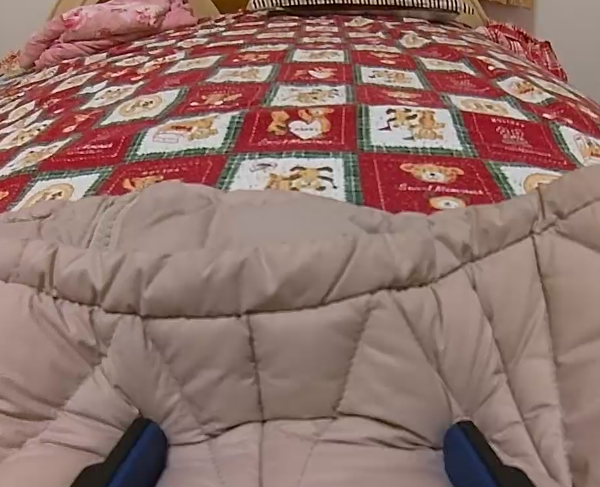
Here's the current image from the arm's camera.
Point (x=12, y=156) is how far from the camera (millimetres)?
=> Roughly 352 mm
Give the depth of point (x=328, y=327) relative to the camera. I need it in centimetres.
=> Roughly 10.5 cm
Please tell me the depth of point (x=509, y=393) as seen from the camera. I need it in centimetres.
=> Roughly 9.9 cm
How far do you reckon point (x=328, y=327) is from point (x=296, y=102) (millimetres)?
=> Roughly 306 mm
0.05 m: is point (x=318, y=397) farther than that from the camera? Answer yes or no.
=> Yes
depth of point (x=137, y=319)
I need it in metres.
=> Roughly 0.104 m
